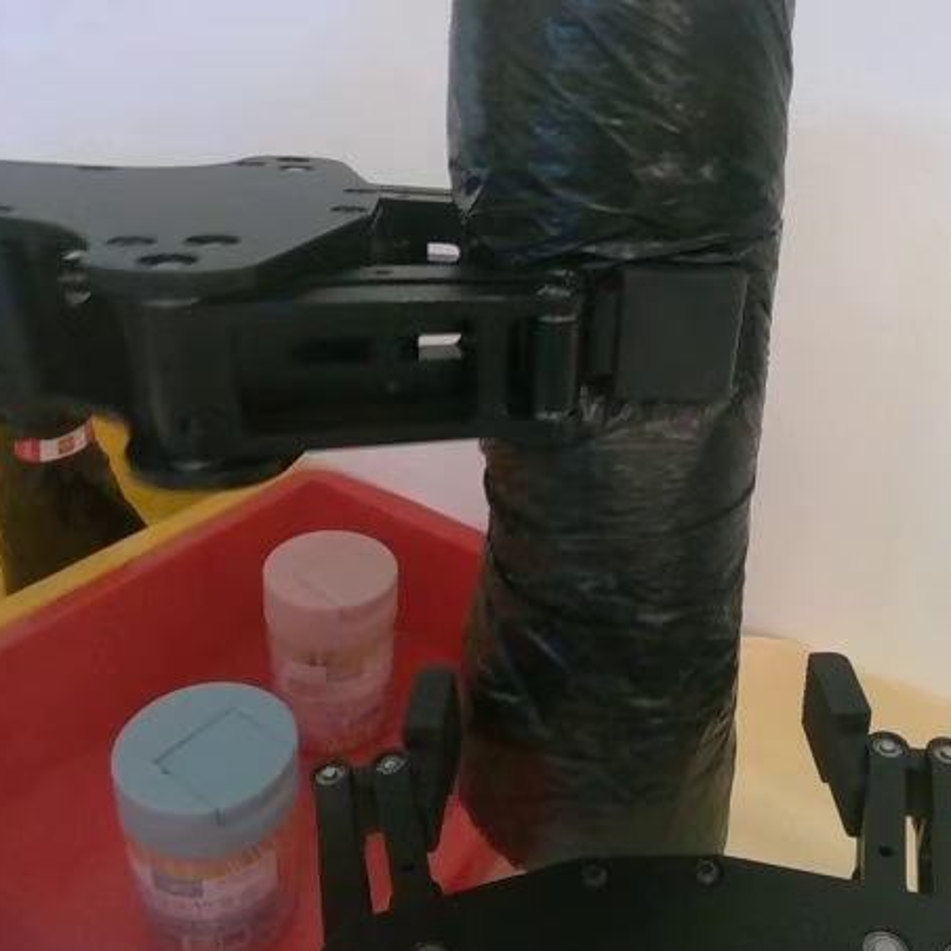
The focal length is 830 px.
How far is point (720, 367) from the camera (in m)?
0.13
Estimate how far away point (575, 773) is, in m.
0.14
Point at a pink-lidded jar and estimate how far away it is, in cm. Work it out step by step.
Position in the image: (331, 579)
Opposite edges: (270, 642), (392, 642)
Size in the image = 392 - 270 = 122 px
Physical size ≈ 4.5 cm
Distance = focal length · physical size / size in the image = 830 · 4.5 / 122 = 30.6 cm
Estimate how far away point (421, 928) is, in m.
0.09
